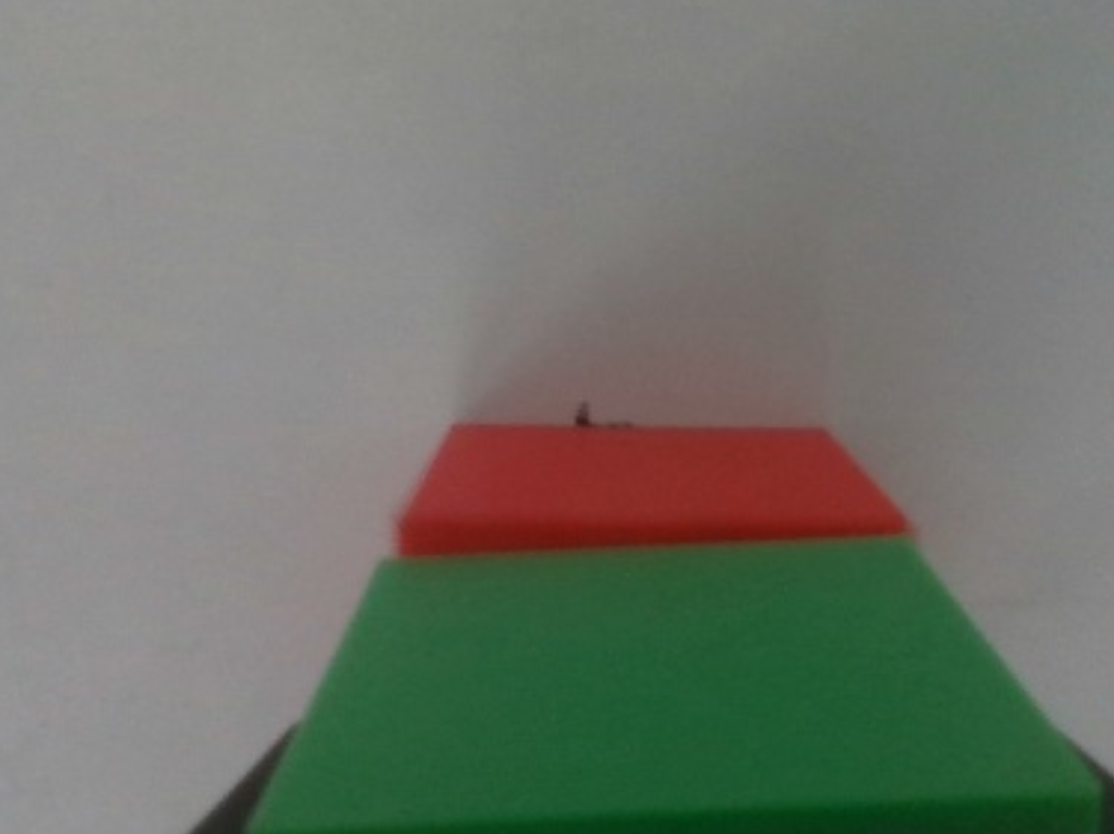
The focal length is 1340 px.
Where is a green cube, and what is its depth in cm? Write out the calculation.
Location: (678, 773)
Edges: (277, 770), (1085, 770)
Size in the image = 1085 - 277 = 808 px
Physical size ≈ 5.8 cm
Depth = focal length · physical size / size in the image = 1340 · 5.8 / 808 = 9.6 cm
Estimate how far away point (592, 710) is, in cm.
10.5
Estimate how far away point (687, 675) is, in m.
0.113
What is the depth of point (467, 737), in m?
0.101
